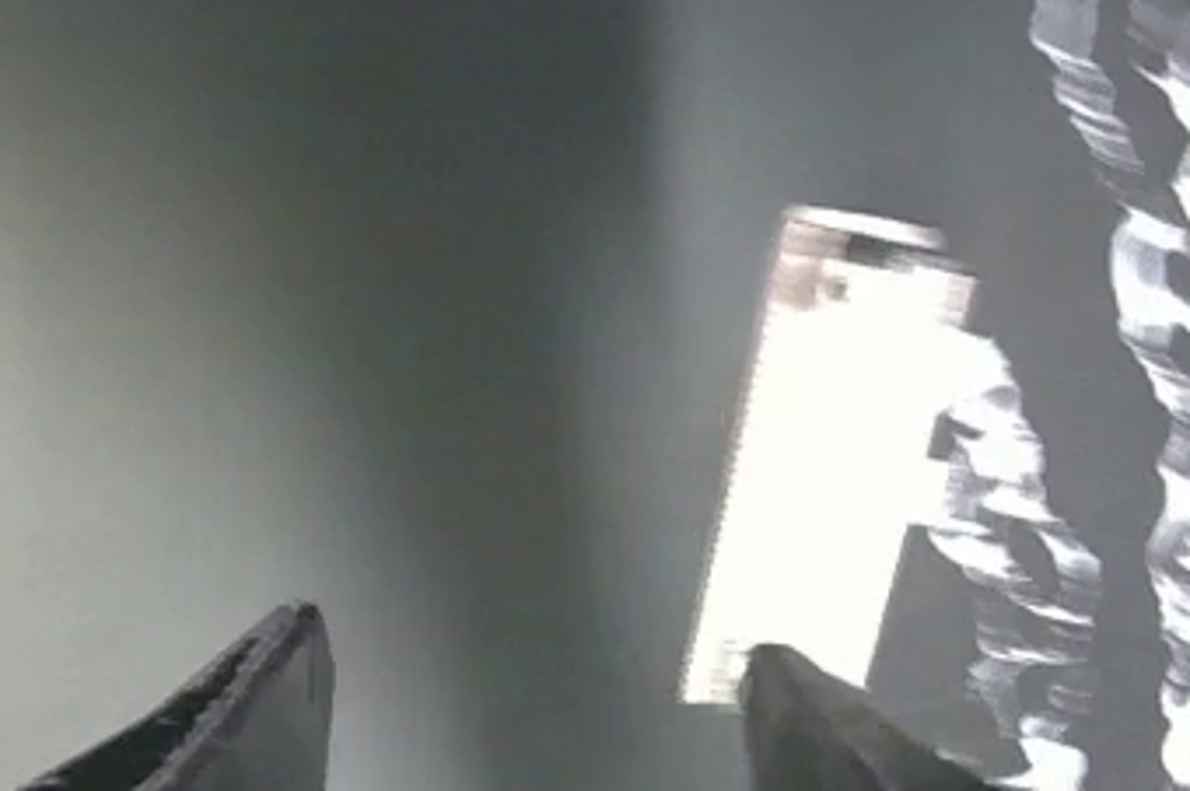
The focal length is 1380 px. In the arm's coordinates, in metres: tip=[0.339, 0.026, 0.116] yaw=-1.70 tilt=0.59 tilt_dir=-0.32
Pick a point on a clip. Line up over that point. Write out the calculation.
Clip: at (827, 463)
Where the gripper would land: (458, 431)
Gap right in the picture: about 0.071 m
Gap up in the picture: about -0.010 m
Picture right, in the arm's axes = (cos(yaw), sin(yaw)) = (cos(-1.70), sin(-1.70)) = (-0.129, -0.992)
Picture up, in the arm's axes = (-sin(yaw), cos(yaw)) = (0.992, -0.129)
Move = gap right * picture right + gap up * picture up = 0.071 * (-0.129, -0.992) + (-0.010) * (0.992, -0.129) = (-0.019, -0.069) m
Goal = tip + move = (0.339, 0.026) + (-0.019, -0.069) = (0.320, -0.043) m
Length of the move = sqrt((-0.019)^2 + (-0.069)^2) = 0.072 m
Already lined up (within 0.02 m)? 0.072 >= 0.02, so no
